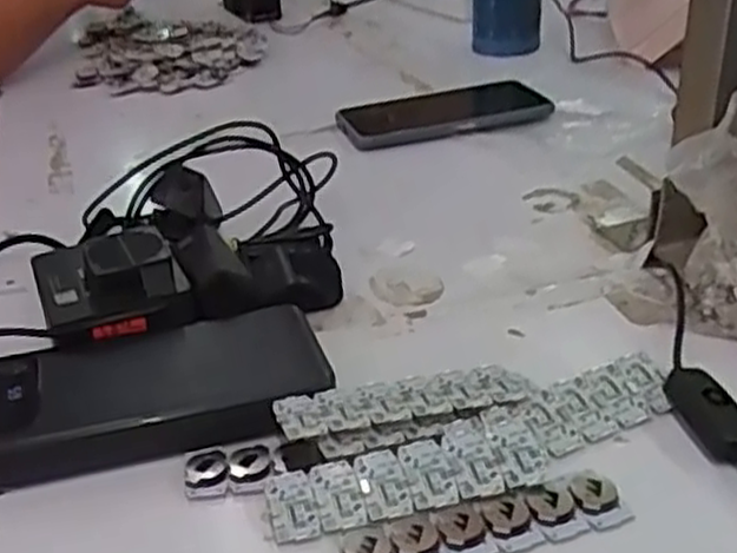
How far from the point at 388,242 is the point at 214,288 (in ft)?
0.504

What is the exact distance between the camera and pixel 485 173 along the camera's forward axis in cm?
65.6

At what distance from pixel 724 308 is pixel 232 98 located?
58.9cm

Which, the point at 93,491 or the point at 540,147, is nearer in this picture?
the point at 93,491

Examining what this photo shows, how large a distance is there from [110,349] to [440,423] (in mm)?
160

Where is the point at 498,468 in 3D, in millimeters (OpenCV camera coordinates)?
(49, 74, 357)

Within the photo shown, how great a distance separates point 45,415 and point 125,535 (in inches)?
2.50

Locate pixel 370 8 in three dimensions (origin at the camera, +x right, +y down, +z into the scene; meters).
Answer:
(0.002, -0.339, 1.142)

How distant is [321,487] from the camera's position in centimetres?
35.1

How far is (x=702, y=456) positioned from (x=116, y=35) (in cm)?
88.6

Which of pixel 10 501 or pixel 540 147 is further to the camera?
pixel 540 147

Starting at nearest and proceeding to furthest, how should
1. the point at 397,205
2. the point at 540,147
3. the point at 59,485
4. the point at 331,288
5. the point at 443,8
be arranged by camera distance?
the point at 59,485 < the point at 331,288 < the point at 397,205 < the point at 540,147 < the point at 443,8

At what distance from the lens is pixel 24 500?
36.0 cm

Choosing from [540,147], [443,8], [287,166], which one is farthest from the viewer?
[443,8]

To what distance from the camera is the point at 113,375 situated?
40.2 centimetres

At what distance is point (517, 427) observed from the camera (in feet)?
1.236

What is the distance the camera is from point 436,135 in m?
0.706

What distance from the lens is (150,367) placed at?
406 millimetres

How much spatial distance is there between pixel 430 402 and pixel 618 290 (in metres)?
0.159

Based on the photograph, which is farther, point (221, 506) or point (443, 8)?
point (443, 8)

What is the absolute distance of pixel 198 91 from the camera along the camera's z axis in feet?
2.898

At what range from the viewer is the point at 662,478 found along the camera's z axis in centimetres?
36.9

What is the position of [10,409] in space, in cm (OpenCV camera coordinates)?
(-15.5, 5.8, 37.5)
